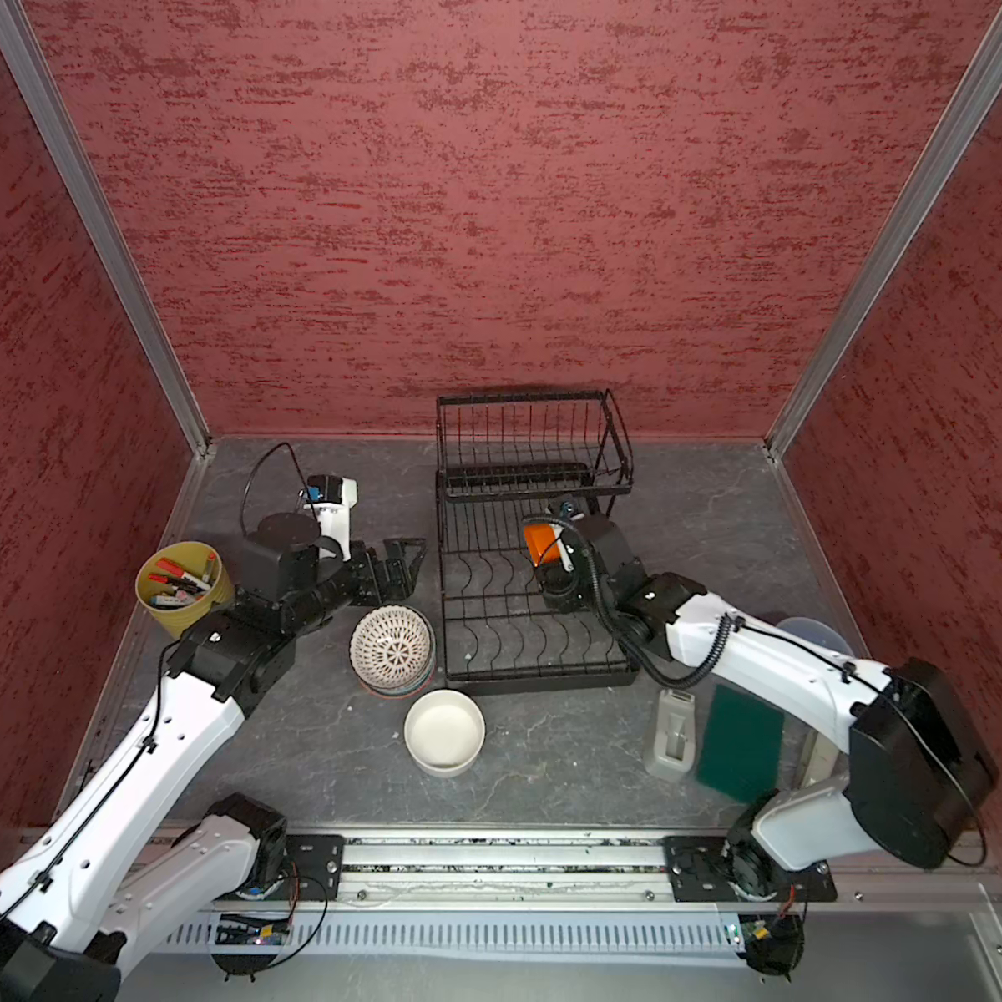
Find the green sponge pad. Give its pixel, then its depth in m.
(741, 749), 0.852 m
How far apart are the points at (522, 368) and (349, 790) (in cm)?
75.5
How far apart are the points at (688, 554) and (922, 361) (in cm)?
44.8
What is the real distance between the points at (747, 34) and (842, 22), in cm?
11.3
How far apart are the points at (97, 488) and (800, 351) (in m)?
1.22
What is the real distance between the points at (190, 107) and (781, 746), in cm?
119.2
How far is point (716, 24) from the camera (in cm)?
73.1
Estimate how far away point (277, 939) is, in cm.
72.1
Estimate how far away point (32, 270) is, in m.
0.79
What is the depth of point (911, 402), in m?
0.92
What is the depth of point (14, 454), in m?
0.76
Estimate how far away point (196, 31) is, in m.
0.74
